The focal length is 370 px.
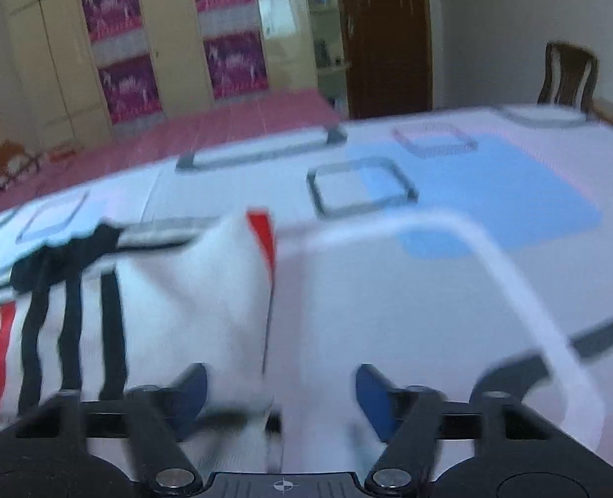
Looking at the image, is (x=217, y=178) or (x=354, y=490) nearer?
(x=354, y=490)

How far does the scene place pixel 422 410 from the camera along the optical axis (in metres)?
0.08

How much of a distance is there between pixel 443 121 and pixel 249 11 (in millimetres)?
2133

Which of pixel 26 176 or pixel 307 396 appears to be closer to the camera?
pixel 307 396

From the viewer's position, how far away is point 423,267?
27.6 cm

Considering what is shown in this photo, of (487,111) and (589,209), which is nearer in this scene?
(589,209)

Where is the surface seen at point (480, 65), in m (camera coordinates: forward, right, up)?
(2.419, 1.372, 1.468)

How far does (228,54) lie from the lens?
7.313ft

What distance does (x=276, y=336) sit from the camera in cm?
23.2

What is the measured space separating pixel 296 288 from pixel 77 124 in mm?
2679

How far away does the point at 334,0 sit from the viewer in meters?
2.46

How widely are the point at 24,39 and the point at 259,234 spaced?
2773 millimetres

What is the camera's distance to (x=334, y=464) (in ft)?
0.51

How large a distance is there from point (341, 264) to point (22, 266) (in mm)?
363

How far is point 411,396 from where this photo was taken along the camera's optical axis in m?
0.09

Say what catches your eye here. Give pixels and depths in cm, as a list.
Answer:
- brown door [383,24]: 271.2 cm
- chair [569,74]: 154.8 cm
- white cover [433,287]: 25.6 cm

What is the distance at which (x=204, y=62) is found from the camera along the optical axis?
87.22 inches

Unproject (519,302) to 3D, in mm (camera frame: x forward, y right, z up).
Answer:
(233, 154, -35)
